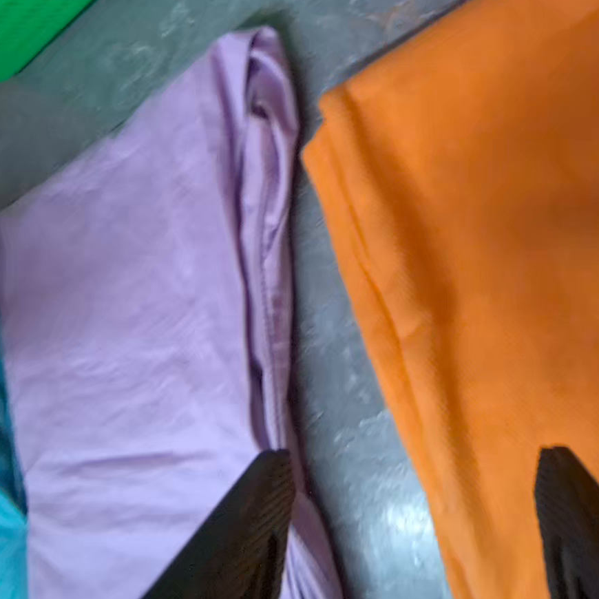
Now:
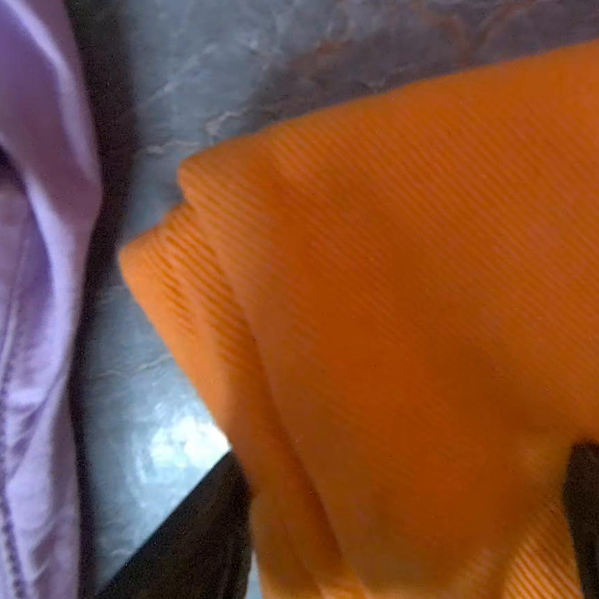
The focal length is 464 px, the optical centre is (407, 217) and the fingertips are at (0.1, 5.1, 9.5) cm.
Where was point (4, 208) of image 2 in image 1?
[266, 127]
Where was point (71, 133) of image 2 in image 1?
[288, 109]
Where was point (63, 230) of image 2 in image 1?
[284, 141]
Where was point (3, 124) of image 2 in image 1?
[267, 102]
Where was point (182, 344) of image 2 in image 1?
[321, 185]
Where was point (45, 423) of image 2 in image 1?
[277, 237]
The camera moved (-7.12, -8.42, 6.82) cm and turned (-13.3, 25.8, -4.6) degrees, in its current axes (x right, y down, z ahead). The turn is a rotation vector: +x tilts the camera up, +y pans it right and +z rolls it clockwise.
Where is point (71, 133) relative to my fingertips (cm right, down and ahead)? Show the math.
In image 1: (288, 109)
Lens distortion: small
Without the rotation = (288, 109) rotated by (13.3, -25.8, 4.6) degrees = (3, -90)
Parallax in y = -90 - 133 = -223 px
Pixels from centre = -90 - 217 = -307 px
Depth = (focal length × move down - pixels from centre × move ahead) / parallax = (464 × (-8.42) - (-307) × 6.82) / (-223) = (-3906.88 - (-2093.74)) / (-223) = -1813.14 / (-223) = 8.1 cm
Right of the camera = (x - centre x) × depth / focal length = (71 - 407) × 8.1 / 464 = -5.9 cm
Down from the camera = (y - centre y) × depth / focal length = (133 - 217) × 8.1 / 464 = -1.5 cm
Offset = (right, down, depth) - fingertips = (-5.9, -1.5, 8.1) - (0.1, 5.1, 9.5) = (-6.0, -6.6, -1.4) cm
Would the fingertips close on that exact spot? no
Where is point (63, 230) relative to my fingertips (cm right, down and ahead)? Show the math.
In image 1: (284, 141)
Lens distortion: small
Without the rotation = (284, 141) rotated by (13.3, -25.8, 4.6) degrees = (-2, -43)
Parallax in y = -43 - 230 = -273 px
Pixels from centre = -43 - 217 = -260 px
Depth = (focal length × move down - pixels from centre × move ahead) / parallax = (464 × (-8.42) - (-260) × 6.82) / (-273) = (-3906.88 - (-1773.2)) / (-273) = -2133.68 / (-273) = 7.8 cm
Right of the camera = (x - centre x) × depth / focal length = (63 - 407) × 7.8 / 464 = -5.8 cm
Down from the camera = (y - centre y) × depth / focal length = (230 - 217) × 7.8 / 464 = 0.2 cm
Offset = (right, down, depth) - fingertips = (-5.8, 0.2, 7.8) - (0.1, 5.1, 9.5) = (-5.9, -4.9, -1.7) cm
Would the fingertips close on that exact spot? no
